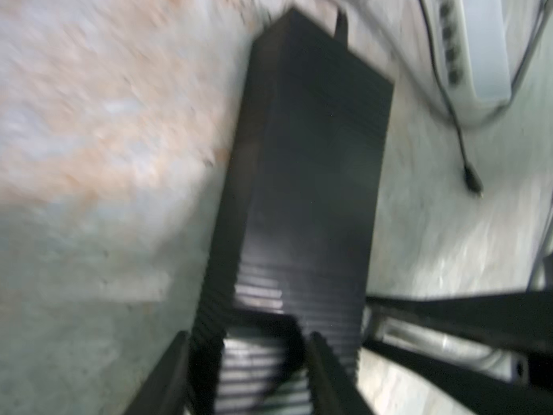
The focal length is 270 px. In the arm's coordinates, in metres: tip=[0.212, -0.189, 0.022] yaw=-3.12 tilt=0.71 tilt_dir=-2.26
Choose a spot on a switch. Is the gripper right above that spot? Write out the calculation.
Switch: at (316, 152)
Going straight down, the gripper lands at: (243, 345)
Gap right in the picture ≈ 0.028 m
Gap up in the picture ≈ 0.064 m
Picture right, in the arm's axes = (cos(yaw), sin(yaw)) = (cos(-3.12), sin(-3.12)) = (-1.000, -0.022)
Picture up, in the arm's axes = (-sin(yaw), cos(yaw)) = (0.022, -1.000)
Move = gap right × picture right + gap up × picture up = 0.028 × (-1.000, -0.022) + 0.064 × (0.022, -1.000) = (-0.027, -0.065) m
New position = tip + move = (0.212, -0.189) + (-0.027, -0.065) = (0.185, -0.254) m
Distance to move = √((-0.027)² + (-0.065)²) = 0.070 m
Lined up (within 0.02 m)? 0.070 ≥ 0.02, so no
